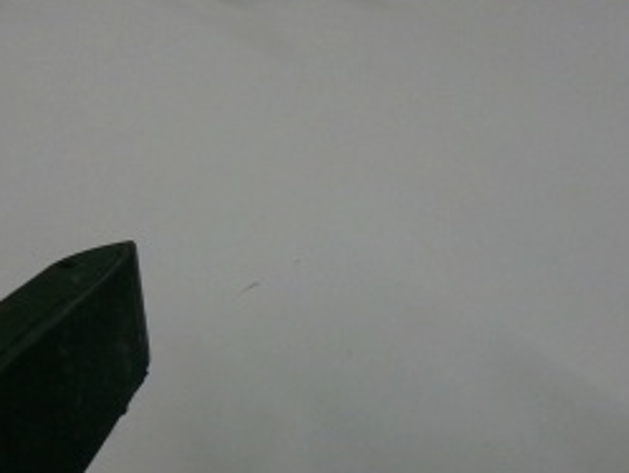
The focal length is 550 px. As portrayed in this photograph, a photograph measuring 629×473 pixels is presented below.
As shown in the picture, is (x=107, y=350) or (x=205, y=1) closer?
(x=107, y=350)

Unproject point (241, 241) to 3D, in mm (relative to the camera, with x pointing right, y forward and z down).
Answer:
(-26, 204, 2)

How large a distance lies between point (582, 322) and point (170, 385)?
12.9 cm

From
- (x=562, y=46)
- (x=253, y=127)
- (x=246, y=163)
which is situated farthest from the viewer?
(x=562, y=46)

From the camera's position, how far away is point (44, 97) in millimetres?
284

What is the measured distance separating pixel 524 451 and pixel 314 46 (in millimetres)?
257

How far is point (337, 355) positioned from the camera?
0.166 metres

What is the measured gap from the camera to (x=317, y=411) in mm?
153

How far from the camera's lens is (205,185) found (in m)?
0.229

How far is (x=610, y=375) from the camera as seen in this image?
157 mm

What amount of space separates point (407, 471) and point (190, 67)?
0.805 ft

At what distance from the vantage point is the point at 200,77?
0.298m

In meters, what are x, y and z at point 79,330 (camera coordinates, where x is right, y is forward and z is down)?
(-0.030, 0.073, 0.012)

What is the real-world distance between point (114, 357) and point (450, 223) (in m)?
0.152

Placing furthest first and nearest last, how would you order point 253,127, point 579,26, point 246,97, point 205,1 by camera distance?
1. point 205,1
2. point 579,26
3. point 246,97
4. point 253,127

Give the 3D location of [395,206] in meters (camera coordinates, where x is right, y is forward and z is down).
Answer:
(0.032, 0.217, -0.012)

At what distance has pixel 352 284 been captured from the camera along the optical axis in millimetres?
187

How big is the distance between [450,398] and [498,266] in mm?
58

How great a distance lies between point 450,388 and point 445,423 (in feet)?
0.037

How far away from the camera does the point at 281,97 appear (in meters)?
0.282

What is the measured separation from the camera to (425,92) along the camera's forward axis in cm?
28.4

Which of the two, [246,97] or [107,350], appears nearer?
[107,350]

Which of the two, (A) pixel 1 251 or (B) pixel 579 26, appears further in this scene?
(B) pixel 579 26
